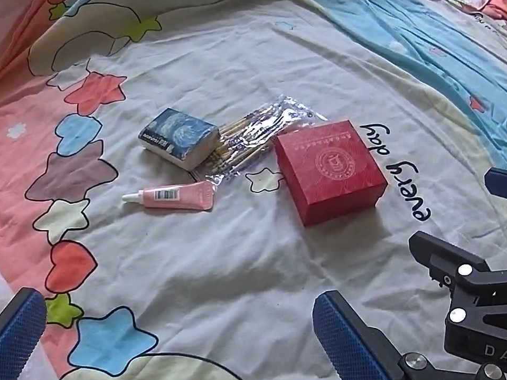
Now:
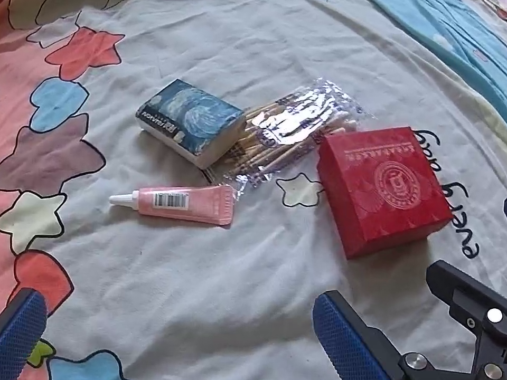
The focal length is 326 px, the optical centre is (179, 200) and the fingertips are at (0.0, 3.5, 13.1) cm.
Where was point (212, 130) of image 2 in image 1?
[193, 141]
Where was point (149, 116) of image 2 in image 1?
[148, 137]
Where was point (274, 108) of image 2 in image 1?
[243, 122]
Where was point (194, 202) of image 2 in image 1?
[183, 194]
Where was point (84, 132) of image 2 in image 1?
[100, 153]
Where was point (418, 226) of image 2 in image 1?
[353, 192]
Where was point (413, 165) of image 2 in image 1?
[350, 148]
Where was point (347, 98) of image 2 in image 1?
[301, 108]
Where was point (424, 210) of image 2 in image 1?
[359, 179]
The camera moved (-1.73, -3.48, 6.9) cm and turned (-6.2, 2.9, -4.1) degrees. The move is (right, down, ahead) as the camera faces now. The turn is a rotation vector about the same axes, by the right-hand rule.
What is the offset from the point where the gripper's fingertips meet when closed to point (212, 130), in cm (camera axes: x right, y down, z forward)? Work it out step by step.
Same point in image 1: (193, 141)
Lens distortion: small
With the camera's turn undone = (193, 141) rotated by (6.2, -2.9, 4.1) degrees = (182, 104)
Shift in x = 182 - 212 = -30 px
Pixels from centre = 182 - 179 = 3 px
Depth = (focal length * move right - pixels from centre * move ahead) / shift = (326 * (-1.73) - 3 * 6.9) / (-30) = (-563.98 - 20.7) / (-30) = -584.68 / (-30) = 19.5 cm
Right of the camera = (x - centre x) * depth / focal length = (212 - 179) * 19.5 / 326 = 2.0 cm
Down from the camera = (y - centre y) * depth / focal length = (130 - 200) * 19.5 / 326 = -4.2 cm
Offset = (right, down, depth) - fingertips = (2.0, -4.2, 19.5) - (0.0, 3.5, 13.1) = (2.0, -7.7, 6.4) cm
If I closed now, would that point be between the fingertips? no
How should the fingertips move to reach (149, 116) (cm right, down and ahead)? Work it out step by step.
Same point in image 1: (148, 137)
Lens distortion: small
With the camera's turn undone = (148, 137) rotated by (6.2, -2.9, 4.1) degrees = (136, 96)
Shift in y = 96 - 116 = -20 px
Pixels from centre = 96 - 200 = -104 px
Depth = (focal length * move down - pixels from centre * move ahead) / shift = (326 * (-3.48) - (-104) * 6.9) / (-20) = (-1134.48 - (-717.6)) / (-20) = -416.88 / (-20) = 20.8 cm
Right of the camera = (x - centre x) * depth / focal length = (149 - 179) * 20.8 / 326 = -1.9 cm
Down from the camera = (y - centre y) * depth / focal length = (116 - 200) * 20.8 / 326 = -5.4 cm
Offset = (right, down, depth) - fingertips = (-1.9, -5.4, 20.8) - (0.0, 3.5, 13.1) = (-1.9, -8.9, 7.7) cm
If I closed now, would that point be between the fingertips? no
